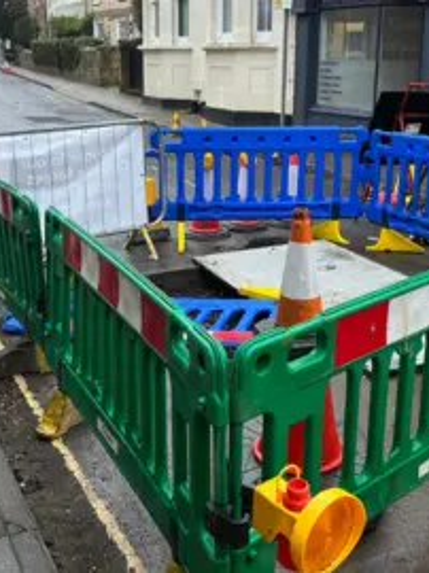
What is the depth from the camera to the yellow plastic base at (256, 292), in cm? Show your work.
Edge pixels: (237, 290), (279, 293)
Physical size parallel to the image plane ≈ 31.9 cm
Size in pixels = √((279 − 237)² + (293 − 290)²) = 42 px
Focal length ≈ 800 px
Depth = focal length × physical size ÷ size in pixels = 800 × 31.9 ÷ 42 = 607.6 cm
